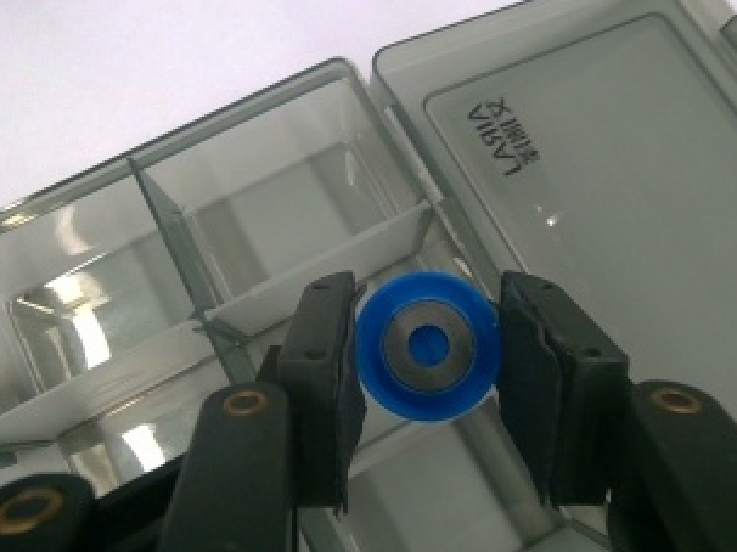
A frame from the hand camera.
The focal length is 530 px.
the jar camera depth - not found
small blue wheel (x, y) - 426,346
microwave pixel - not in the image
